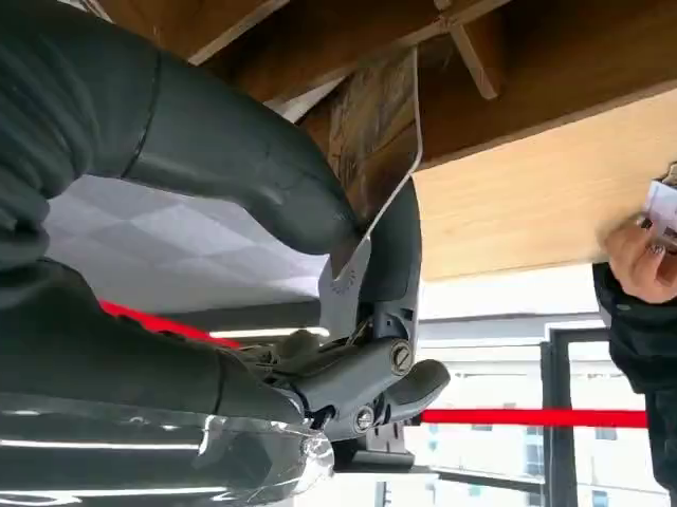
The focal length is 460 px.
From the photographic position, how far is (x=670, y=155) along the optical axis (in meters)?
0.334

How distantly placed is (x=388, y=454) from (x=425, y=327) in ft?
8.739

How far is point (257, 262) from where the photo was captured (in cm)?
293.2

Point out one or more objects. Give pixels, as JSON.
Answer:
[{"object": "thin card", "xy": [374, 202]}]

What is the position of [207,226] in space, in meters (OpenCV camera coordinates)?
(-0.695, -0.144, 2.499)

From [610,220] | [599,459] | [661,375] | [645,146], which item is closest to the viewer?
[645,146]

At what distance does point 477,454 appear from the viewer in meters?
3.624

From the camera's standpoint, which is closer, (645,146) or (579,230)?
(645,146)

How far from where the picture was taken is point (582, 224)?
453 mm

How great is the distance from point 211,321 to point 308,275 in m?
1.501

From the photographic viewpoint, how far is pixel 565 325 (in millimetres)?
3252

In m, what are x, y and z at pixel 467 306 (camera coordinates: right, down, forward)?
(0.958, 0.397, 3.344)

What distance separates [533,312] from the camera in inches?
128.83

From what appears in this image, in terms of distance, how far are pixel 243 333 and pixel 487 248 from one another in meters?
3.576

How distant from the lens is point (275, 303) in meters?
3.802

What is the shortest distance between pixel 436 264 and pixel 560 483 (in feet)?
10.425

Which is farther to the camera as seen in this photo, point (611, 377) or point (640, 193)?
point (611, 377)

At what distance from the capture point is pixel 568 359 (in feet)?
11.082
